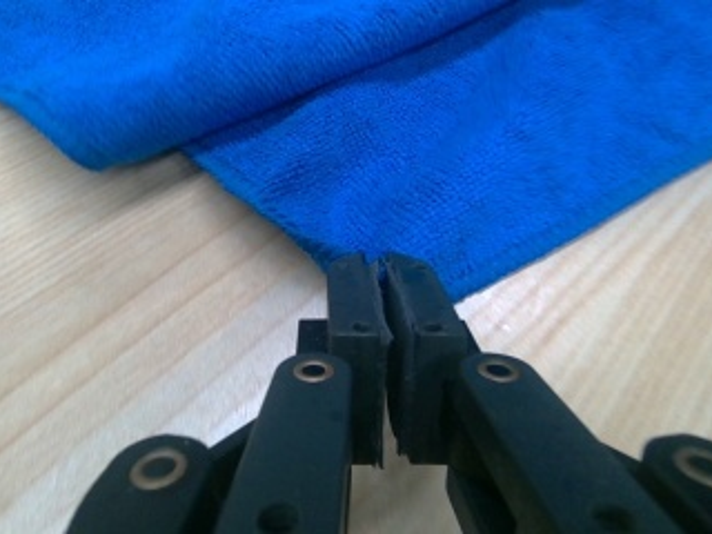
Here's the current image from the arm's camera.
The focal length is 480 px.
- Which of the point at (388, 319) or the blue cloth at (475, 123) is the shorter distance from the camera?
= point at (388, 319)
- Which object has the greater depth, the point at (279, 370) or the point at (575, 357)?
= point at (575, 357)
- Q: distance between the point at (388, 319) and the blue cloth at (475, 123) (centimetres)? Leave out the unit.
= 6.7
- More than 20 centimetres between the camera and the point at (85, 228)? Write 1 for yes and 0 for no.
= 0
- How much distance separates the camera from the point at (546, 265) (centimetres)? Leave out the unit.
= 12.4
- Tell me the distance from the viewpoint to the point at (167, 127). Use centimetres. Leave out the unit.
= 12.6
